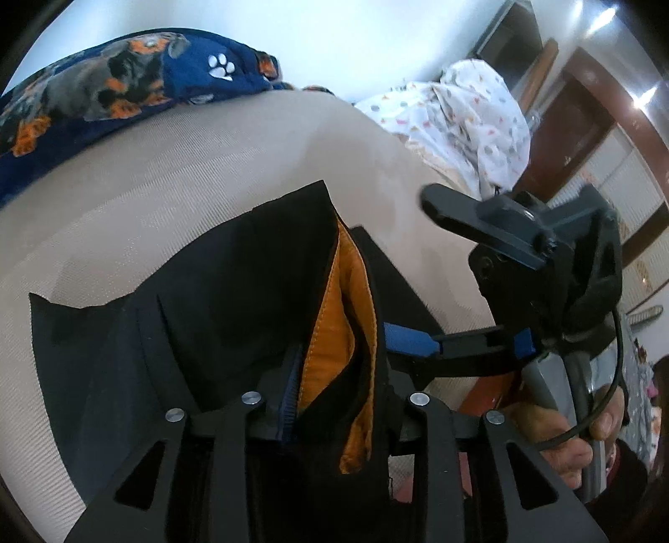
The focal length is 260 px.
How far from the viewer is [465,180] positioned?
0.610 metres

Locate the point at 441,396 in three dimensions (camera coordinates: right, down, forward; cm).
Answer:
(9.8, 10.4, 20.4)

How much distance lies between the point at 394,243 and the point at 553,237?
228 mm

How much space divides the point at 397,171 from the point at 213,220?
300mm

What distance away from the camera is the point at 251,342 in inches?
6.11

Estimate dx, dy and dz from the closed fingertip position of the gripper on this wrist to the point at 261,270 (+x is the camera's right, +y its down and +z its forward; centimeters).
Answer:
(-4.9, -4.3, 3.7)

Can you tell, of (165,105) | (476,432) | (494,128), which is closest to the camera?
(476,432)

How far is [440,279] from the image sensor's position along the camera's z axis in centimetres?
28.7

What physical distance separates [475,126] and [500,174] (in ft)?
0.552

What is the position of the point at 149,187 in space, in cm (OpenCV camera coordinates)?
(-19.8, -10.2, 20.7)

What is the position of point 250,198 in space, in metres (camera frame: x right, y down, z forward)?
(-0.088, -0.088, 0.246)

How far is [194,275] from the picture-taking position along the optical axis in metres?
0.155

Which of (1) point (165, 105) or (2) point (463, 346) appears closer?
(2) point (463, 346)

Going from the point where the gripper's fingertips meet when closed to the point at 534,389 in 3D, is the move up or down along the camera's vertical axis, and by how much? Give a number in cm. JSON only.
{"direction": "down", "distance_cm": 1.9}

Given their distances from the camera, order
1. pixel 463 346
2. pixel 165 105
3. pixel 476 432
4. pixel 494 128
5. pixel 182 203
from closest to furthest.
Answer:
pixel 476 432 → pixel 463 346 → pixel 182 203 → pixel 165 105 → pixel 494 128

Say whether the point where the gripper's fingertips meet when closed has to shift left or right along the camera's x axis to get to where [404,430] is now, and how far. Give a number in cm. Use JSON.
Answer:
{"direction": "right", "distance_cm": 2.1}

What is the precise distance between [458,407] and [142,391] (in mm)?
258

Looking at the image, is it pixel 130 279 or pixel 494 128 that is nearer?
pixel 130 279

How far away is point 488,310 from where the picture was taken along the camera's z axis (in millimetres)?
292

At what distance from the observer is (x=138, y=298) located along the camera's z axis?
14.5 cm

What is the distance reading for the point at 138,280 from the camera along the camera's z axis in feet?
0.536

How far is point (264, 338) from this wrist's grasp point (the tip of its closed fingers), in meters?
0.053

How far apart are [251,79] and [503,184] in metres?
0.724

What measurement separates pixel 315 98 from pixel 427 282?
0.461 metres

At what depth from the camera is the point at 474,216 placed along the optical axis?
70 mm

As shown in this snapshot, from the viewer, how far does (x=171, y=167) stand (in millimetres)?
230
